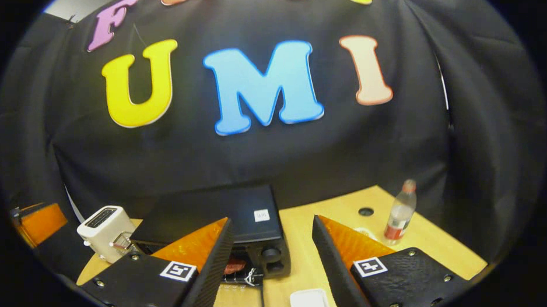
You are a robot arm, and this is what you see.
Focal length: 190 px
Looking at this photo, what's the depth of the plastic bottle at pixel (399,218)? Measure in mm. Format: JSON
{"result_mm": 331}
More than 220 millimetres between the camera and the food at pixel (235,265)? Format: JSON
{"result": true}
I need to know which is nearer the camera, point (413,156) or point (366,214). Format: JSON
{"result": "point (366,214)"}
Say the depth of point (311,226). Measure in mm. Format: JSON
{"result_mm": 520}
Check which of point (311,261) and point (166,122) is farther from the camera. Format: JSON
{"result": "point (166,122)"}
From this vantage point, how far off is point (206,46)? Measure in mm. Format: JSON
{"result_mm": 465}
How far does the plastic bottle at pixel (399,218) sit from the food at pixel (235,265)? Measure in mm. Format: JSON
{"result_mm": 381}
